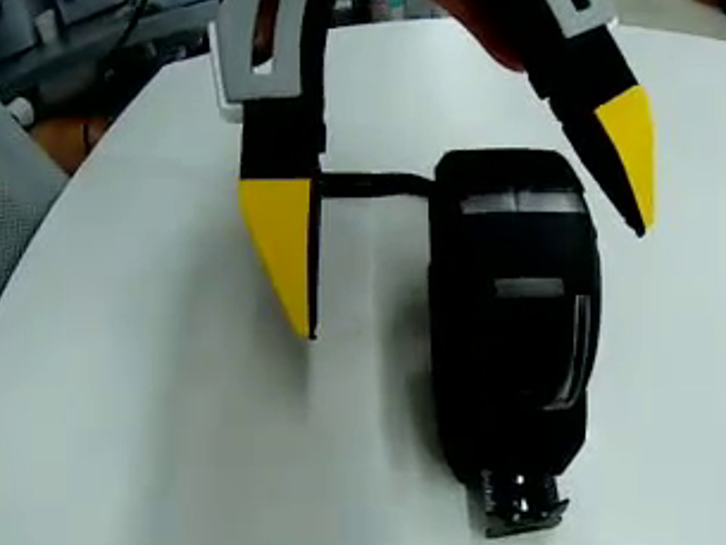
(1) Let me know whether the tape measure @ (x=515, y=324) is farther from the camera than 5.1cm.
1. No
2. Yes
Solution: 2
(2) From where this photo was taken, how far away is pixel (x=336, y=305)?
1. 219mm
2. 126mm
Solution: 1
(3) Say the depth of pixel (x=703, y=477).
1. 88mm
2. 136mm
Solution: 2
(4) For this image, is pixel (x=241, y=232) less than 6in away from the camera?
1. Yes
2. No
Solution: 2
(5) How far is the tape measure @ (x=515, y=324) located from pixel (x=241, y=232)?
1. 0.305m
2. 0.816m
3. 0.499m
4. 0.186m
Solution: 4
